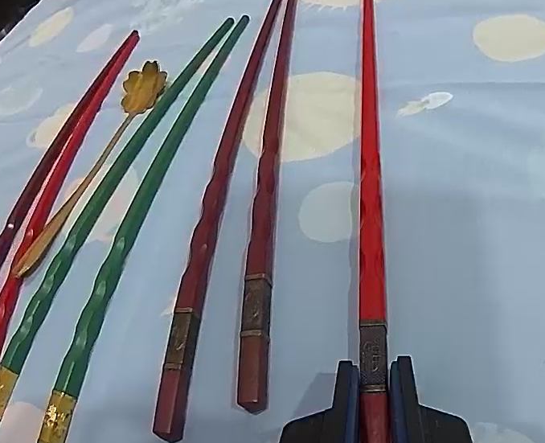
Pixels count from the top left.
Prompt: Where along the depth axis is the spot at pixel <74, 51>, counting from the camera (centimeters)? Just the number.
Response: 31.3

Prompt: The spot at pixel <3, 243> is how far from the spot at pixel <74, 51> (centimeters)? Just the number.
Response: 15.9

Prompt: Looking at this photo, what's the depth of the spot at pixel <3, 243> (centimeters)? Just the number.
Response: 21.5

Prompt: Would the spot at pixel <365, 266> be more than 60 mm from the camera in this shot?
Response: Yes

